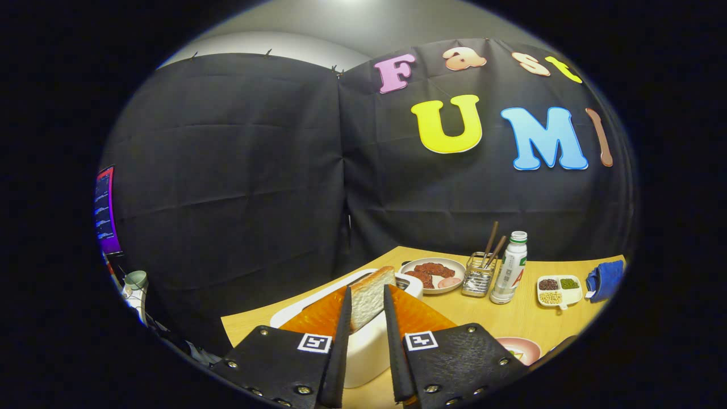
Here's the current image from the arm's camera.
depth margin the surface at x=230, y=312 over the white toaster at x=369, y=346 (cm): 41.1
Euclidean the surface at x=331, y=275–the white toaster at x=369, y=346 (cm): 96.1
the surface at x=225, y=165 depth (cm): 57.6
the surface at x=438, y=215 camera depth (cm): 77.1
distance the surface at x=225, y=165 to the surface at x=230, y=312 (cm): 76.5
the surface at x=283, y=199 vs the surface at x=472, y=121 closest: surface at x=472, y=121
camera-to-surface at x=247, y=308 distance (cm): 62.4
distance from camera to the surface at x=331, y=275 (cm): 103.0
